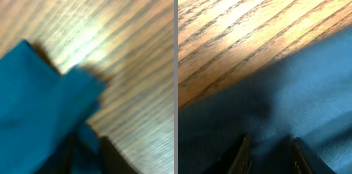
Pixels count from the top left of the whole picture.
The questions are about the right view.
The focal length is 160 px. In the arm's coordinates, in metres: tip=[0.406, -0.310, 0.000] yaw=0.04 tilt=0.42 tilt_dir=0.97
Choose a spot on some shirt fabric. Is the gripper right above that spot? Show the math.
Shirt fabric: at (348, 92)
Where the gripper would land: (270, 142)
Gap right in the image ~ 0.051 m
Gap up in the image ~ 0.030 m
Image right, in the arm's axes = (cos(yaw), sin(yaw)) = (cos(0.04), sin(0.04)) = (0.999, 0.040)
Image up, in the arm's axes = (-sin(yaw), cos(yaw)) = (-0.040, 0.999)
Move = gap right * image right + gap up * image up = 0.051 * (0.999, 0.040) + 0.030 * (-0.040, 0.999) = (0.050, 0.032) m
Target = tip + move = (0.406, -0.310) + (0.050, 0.032) = (0.456, -0.278) m
Distance to move = sqrt(0.050**2 + 0.032**2) = 0.059 m
Lined up (within 0.02 m)? 0.059 >= 0.02, so no
